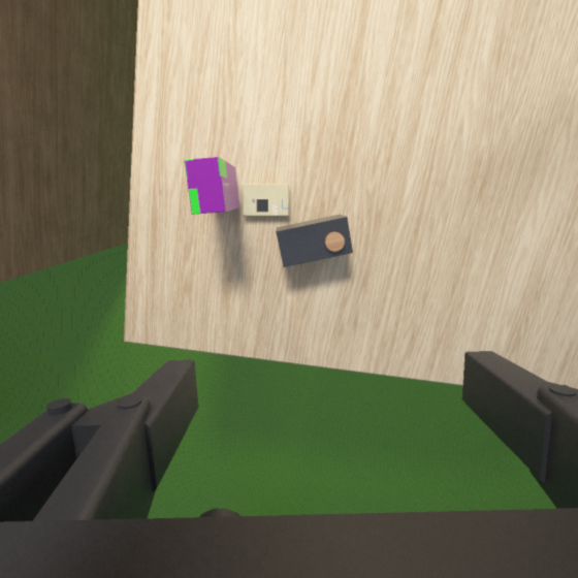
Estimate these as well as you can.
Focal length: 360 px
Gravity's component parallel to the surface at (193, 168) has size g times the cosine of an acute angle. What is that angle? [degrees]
90°.
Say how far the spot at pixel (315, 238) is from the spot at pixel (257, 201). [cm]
8.3cm.
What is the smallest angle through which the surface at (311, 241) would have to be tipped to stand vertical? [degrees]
90°.
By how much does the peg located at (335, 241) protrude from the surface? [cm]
0.7cm.
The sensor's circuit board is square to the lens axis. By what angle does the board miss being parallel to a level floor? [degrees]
15°.
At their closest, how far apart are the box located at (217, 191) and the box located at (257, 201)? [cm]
0.5cm.
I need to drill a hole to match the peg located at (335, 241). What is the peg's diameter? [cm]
2.0cm.
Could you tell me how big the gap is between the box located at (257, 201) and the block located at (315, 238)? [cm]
1.1cm.
